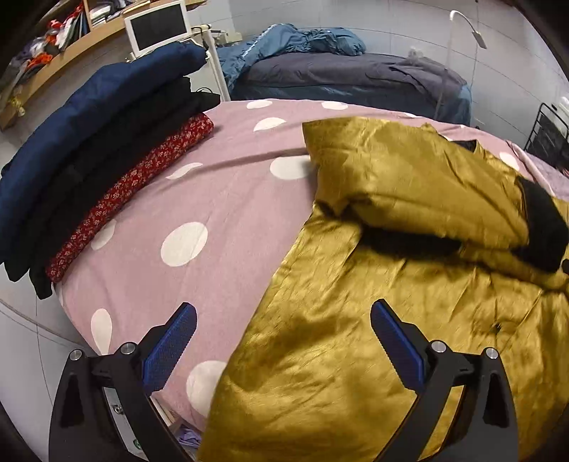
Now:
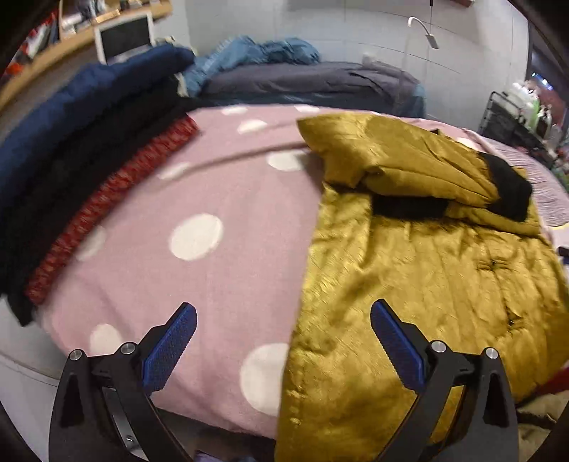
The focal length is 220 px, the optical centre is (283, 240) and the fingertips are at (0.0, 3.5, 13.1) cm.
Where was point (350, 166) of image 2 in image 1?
[336, 189]
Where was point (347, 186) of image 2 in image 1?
[333, 211]
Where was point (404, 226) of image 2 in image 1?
[393, 266]
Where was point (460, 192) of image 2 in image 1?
[477, 231]
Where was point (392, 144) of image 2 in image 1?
[399, 162]
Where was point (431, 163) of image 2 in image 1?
[445, 191]
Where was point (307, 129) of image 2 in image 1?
[310, 135]
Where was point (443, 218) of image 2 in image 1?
[453, 258]
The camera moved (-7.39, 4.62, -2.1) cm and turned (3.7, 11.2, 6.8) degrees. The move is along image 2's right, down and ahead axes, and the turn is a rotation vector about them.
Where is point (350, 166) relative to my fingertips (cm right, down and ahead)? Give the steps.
Same point in image 1: (336, 189)
Lens distortion: small
With the camera's turn undone = (336, 189) rotated by (-3.7, -11.2, -6.8) degrees = (286, 202)
Disparity in x = 286 - 350 = -64 px
Pixels from centre = 286 - 283 = 3 px
Depth = (focal length * move right - pixels from centre * move ahead) / disparity = (220 * (-7.39) - 3 * (-2.1)) / (-64) = (-1625.8 - (-6.3)) / (-64) = -1619.5 / (-64) = 25.3 cm
Right of the camera ~ 8.3 cm
Down from the camera ~ -9.2 cm
From the fingertips = (right, down, depth) - fingertips = (8.3, -9.2, 25.3) - (0.0, 3.5, 13.1) = (8.3, -12.7, 12.2) cm
Between the fingers? no
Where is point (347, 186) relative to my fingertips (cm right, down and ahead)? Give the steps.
Same point in image 1: (333, 211)
Lens distortion: small
With the camera's turn undone = (333, 211) rotated by (-3.7, -11.2, -6.8) degrees = (286, 223)
Disparity in x = 286 - 347 = -61 px
Pixels from centre = 286 - 283 = 3 px
Depth = (focal length * move right - pixels from centre * move ahead) / disparity = (220 * (-7.39) - 3 * (-2.1)) / (-61) = (-1625.8 - (-6.3)) / (-61) = -1619.5 / (-61) = 26.5 cm
Right of the camera ~ 8.2 cm
Down from the camera ~ -6.9 cm
From the fingertips = (right, down, depth) - fingertips = (8.2, -6.9, 26.5) - (0.0, 3.5, 13.1) = (8.2, -10.4, 13.4) cm
Between the fingers? no
